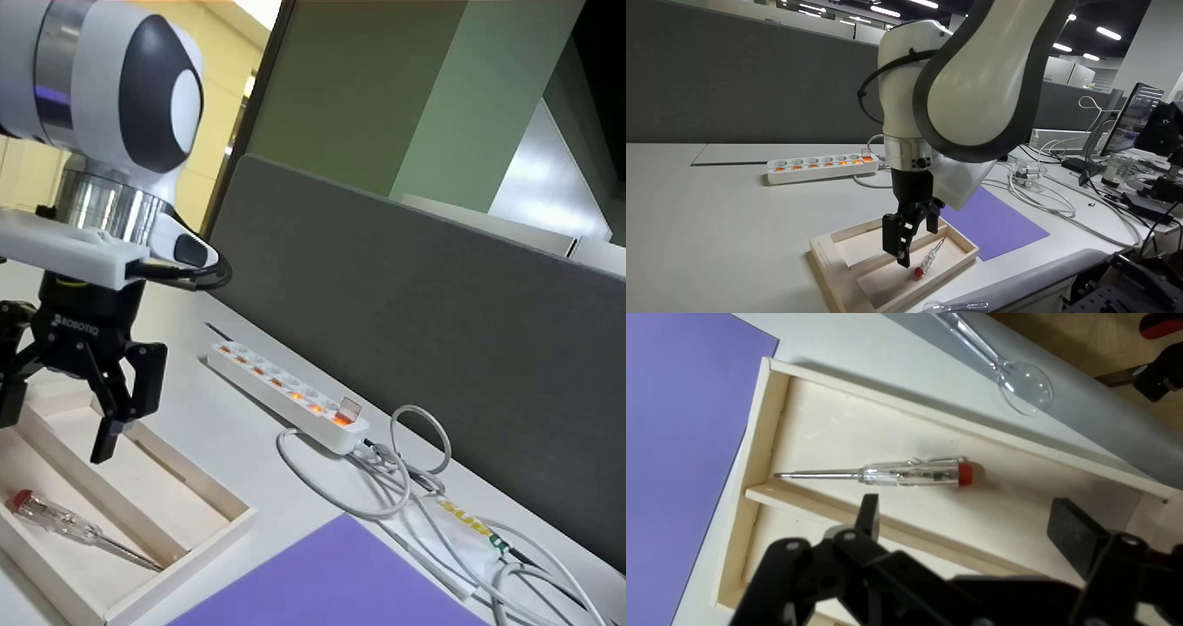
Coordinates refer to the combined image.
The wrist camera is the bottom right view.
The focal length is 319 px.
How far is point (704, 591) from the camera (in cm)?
25.9
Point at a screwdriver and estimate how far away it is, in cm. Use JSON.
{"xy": [873, 475], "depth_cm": 21.8}
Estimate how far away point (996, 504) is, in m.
0.218
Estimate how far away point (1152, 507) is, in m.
0.198
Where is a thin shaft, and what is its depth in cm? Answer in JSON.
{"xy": [821, 474], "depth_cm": 22.9}
